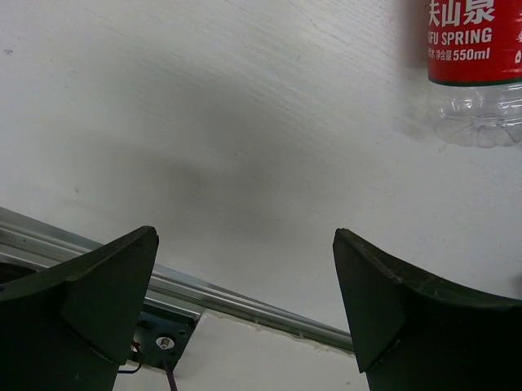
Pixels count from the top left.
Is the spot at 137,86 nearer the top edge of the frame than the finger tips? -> Yes.
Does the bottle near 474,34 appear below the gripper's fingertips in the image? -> No.
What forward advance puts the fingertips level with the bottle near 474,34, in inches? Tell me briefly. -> The bottle near 474,34: 2.8 inches.
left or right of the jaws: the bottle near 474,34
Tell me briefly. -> The bottle near 474,34? right.
